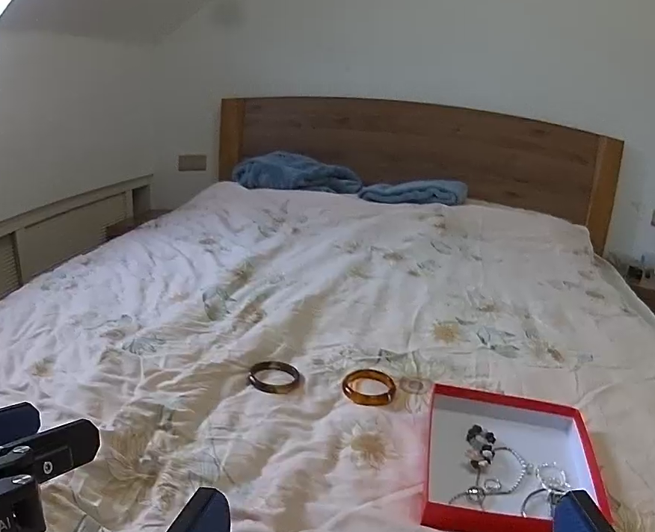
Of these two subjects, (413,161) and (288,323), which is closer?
(288,323)

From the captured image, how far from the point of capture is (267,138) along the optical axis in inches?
84.80

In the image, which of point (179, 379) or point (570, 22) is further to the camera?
point (570, 22)

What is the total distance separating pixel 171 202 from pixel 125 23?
103.2cm

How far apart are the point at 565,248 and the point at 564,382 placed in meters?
1.007

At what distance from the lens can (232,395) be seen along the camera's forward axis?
61.4 cm

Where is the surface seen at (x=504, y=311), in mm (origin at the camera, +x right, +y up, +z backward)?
(377, -89, -935)

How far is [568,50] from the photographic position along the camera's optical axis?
1.736 m

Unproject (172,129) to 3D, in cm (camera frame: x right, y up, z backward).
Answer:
(-83.4, 75.7, -231.7)

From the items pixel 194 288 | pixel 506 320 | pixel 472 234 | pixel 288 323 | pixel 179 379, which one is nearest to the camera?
pixel 179 379

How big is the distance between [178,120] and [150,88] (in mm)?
265

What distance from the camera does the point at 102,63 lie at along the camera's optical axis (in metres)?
1.843

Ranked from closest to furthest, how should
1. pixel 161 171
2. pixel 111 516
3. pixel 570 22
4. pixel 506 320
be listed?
pixel 111 516 < pixel 506 320 < pixel 570 22 < pixel 161 171

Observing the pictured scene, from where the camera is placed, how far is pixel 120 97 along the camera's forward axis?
2.043 meters

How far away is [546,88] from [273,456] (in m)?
1.961

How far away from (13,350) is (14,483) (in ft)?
2.562

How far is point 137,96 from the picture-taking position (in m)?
2.161

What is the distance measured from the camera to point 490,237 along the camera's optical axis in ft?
4.944

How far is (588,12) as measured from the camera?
166.3 cm

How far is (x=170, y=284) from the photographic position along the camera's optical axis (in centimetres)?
103.5

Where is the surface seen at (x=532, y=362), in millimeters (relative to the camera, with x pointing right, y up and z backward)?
(344, -154, -712)

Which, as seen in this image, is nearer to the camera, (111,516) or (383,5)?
(111,516)

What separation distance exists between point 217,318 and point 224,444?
1.176ft
